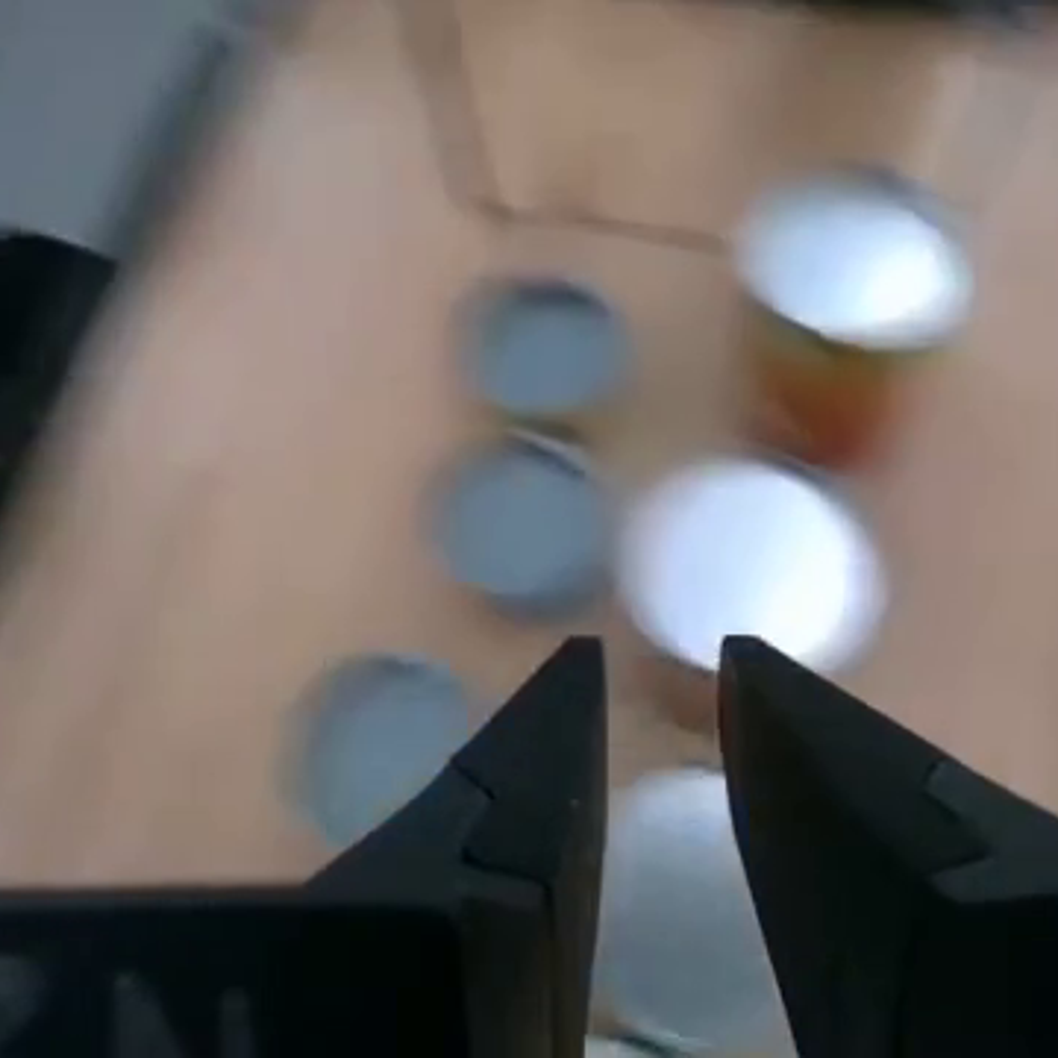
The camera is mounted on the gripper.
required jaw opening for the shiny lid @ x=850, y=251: 3 in
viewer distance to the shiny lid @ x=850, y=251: 12 in
